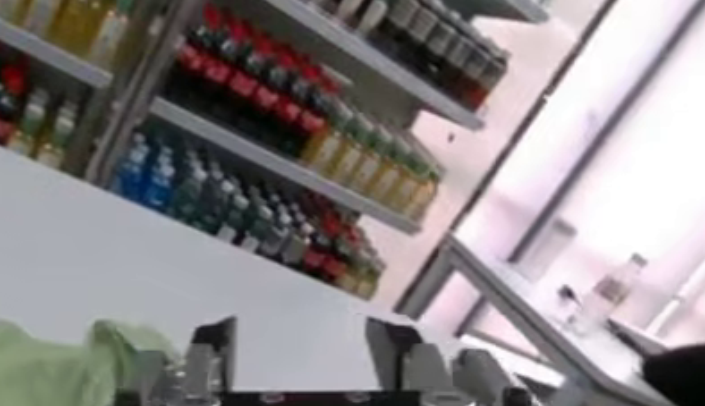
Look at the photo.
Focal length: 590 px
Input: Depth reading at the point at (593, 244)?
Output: 10.0ft
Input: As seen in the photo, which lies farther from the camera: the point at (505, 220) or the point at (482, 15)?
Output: the point at (505, 220)
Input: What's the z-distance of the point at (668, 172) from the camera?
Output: 9.8ft
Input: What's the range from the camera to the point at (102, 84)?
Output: 4.1ft
